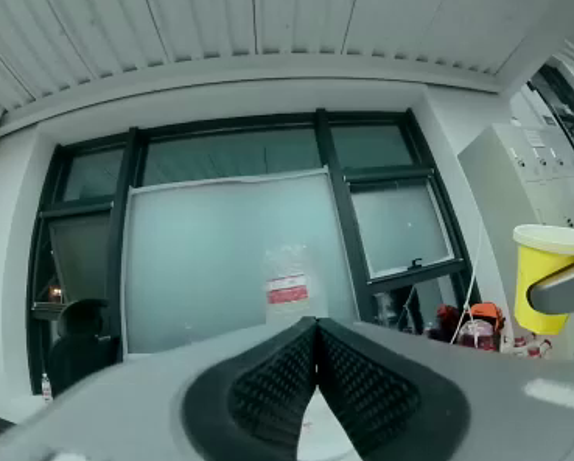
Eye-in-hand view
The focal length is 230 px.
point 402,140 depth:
2.0 m
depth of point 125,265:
1.5 m
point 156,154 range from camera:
1.8 m
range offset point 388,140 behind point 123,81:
0.5 m
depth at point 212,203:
1.7 m
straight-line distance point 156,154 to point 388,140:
2.1 m
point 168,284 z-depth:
1.5 m
